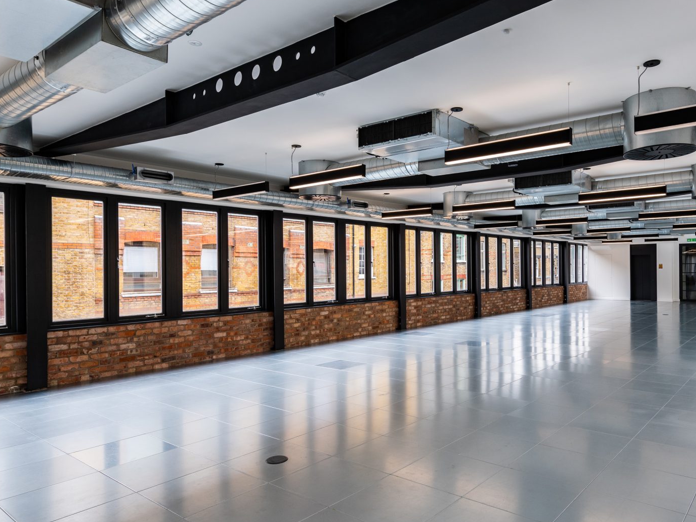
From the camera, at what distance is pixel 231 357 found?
986cm

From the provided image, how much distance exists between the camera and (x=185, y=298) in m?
9.46

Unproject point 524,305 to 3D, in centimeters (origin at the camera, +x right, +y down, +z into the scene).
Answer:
(655, 161, 1784)

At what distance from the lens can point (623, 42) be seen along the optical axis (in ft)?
11.6

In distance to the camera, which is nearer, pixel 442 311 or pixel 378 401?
pixel 378 401

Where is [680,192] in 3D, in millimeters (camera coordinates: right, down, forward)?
(5627, -1164, 7876)

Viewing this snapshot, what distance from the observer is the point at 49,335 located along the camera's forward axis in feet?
25.8

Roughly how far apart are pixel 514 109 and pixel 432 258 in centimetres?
951

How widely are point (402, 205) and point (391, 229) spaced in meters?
0.75

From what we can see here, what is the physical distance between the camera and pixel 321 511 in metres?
3.32

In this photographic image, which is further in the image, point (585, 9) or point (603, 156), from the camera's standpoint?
point (603, 156)

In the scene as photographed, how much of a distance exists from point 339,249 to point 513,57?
828 cm

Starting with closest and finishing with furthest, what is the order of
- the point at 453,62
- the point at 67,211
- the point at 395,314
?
the point at 453,62 → the point at 67,211 → the point at 395,314

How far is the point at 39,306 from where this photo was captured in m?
7.73

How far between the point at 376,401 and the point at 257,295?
506 centimetres

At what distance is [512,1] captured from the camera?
100 inches

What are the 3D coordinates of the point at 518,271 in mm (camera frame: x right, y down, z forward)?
(6411, 383, 18162)

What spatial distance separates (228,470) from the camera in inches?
163

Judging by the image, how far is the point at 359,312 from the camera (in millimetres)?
12237

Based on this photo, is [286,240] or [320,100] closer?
[320,100]

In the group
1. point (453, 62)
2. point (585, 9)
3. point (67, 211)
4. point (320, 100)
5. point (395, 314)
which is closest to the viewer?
point (585, 9)

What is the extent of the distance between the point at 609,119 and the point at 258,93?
3470 millimetres

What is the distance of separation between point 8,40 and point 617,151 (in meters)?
5.72
